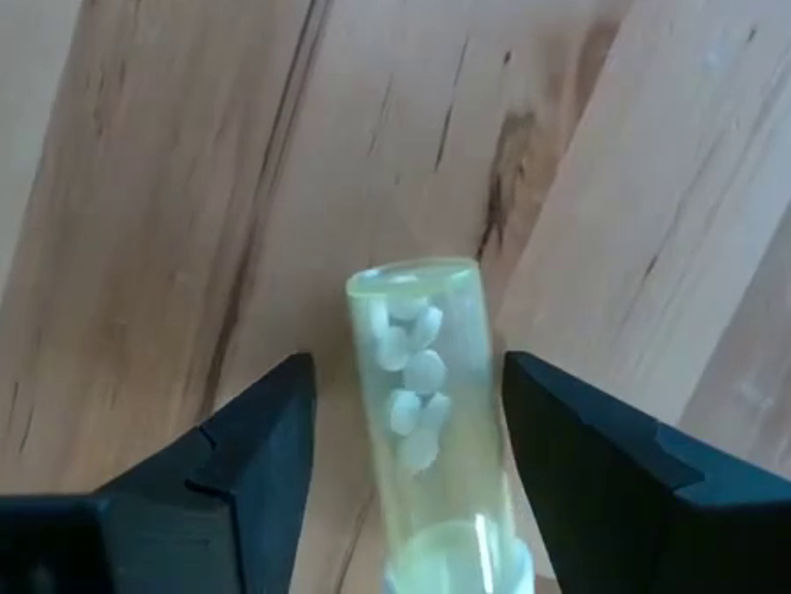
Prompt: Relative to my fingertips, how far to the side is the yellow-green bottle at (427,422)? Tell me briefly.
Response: Something like 1 mm to the right.

